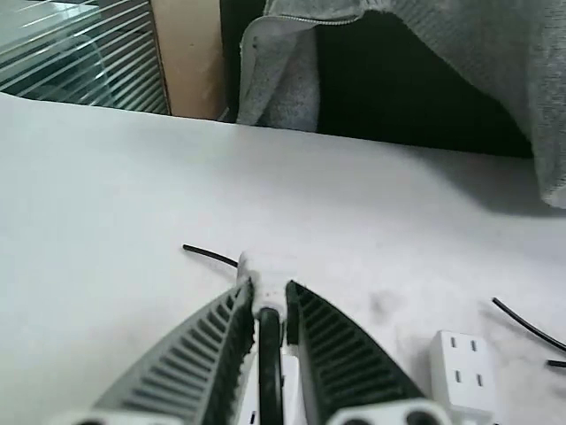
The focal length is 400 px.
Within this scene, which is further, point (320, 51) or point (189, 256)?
point (320, 51)

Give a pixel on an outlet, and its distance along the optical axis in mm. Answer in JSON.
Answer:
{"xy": [464, 373], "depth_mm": 209}

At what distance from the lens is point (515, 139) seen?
0.39 m

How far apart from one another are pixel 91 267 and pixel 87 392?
7.8 cm

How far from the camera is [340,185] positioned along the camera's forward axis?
1.063ft

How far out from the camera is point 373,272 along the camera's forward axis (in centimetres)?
26.8

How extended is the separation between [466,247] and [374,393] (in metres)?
0.24

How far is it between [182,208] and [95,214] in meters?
0.06

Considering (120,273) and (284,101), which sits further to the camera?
(284,101)

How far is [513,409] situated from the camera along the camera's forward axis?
0.706 feet

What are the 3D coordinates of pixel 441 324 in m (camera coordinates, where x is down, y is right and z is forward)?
(0.070, 0.101, 0.245)

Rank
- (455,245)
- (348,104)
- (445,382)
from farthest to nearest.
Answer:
(348,104) → (455,245) → (445,382)

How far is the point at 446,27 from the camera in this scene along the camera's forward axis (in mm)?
328

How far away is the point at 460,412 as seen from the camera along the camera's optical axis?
197mm

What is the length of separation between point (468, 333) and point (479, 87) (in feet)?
0.71

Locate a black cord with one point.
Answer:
(267, 355)

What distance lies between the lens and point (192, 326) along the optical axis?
0.10 meters

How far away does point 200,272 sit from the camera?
25.6cm

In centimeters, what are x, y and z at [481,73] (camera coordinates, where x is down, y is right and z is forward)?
(-11.4, 17.2, 33.8)
